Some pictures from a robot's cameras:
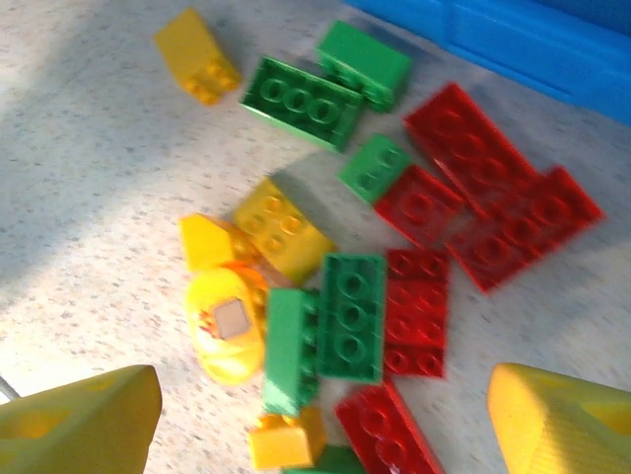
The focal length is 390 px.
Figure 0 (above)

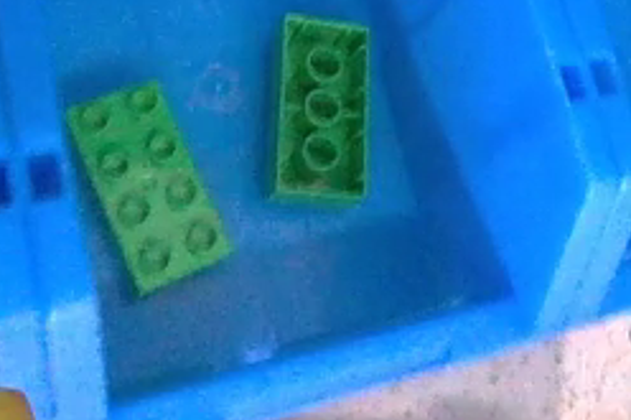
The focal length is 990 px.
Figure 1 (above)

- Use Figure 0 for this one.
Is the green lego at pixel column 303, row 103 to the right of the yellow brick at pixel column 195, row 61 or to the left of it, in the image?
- right
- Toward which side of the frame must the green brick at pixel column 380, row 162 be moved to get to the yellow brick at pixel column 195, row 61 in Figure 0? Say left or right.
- left
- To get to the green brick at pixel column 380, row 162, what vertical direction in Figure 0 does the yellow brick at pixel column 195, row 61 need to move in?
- down
